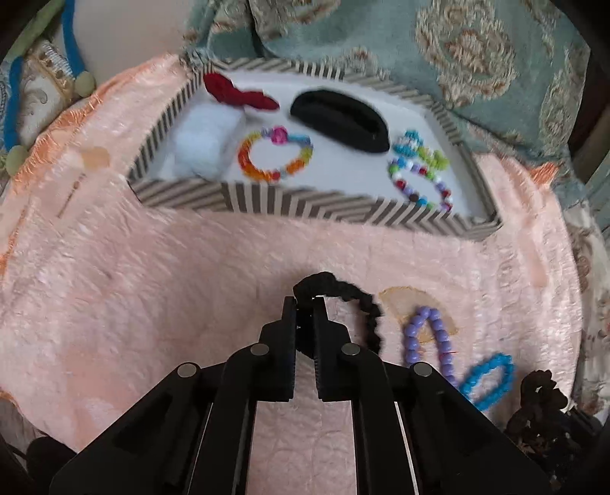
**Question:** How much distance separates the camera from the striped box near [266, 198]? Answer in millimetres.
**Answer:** 152 mm.

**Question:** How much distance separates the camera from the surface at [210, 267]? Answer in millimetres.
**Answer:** 145 mm.

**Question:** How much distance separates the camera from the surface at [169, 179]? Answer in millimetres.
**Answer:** 133 mm.

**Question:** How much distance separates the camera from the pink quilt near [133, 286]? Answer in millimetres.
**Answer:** 128 mm.

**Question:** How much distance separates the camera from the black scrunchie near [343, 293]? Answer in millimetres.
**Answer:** 141 mm.

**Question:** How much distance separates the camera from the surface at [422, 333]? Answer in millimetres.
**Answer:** 145 mm.

